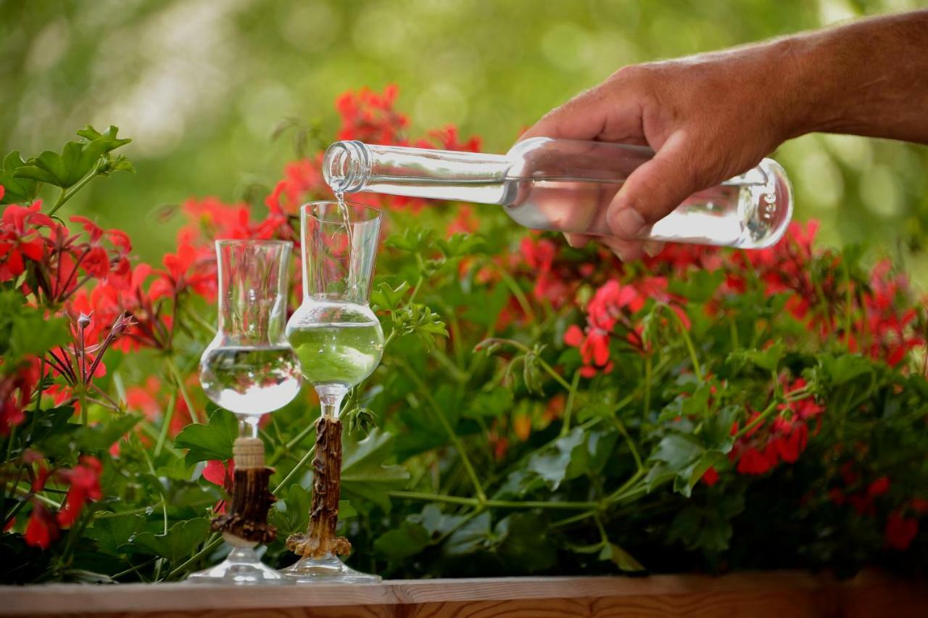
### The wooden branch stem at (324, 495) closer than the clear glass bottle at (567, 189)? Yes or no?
yes

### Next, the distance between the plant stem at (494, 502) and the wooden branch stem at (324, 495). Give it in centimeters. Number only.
20.1

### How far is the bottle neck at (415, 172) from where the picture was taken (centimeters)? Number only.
85.5

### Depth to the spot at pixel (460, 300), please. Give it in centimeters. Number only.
106.8

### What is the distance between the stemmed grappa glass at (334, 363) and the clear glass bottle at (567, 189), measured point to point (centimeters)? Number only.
26.7

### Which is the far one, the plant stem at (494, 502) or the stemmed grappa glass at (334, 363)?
plant stem

